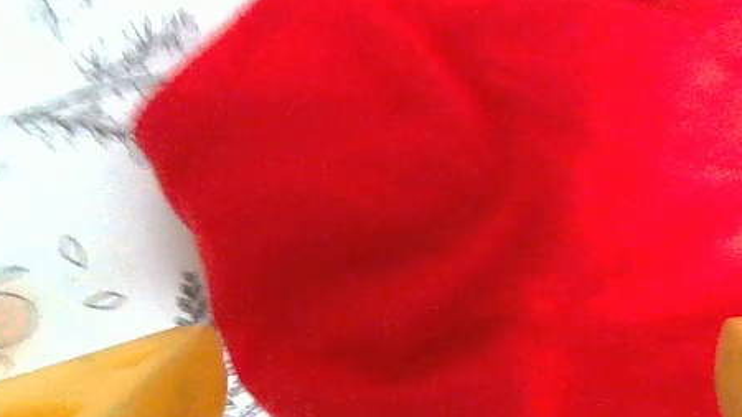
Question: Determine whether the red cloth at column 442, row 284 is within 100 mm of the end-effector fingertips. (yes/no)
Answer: Yes.

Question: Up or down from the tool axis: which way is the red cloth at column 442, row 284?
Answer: Down.

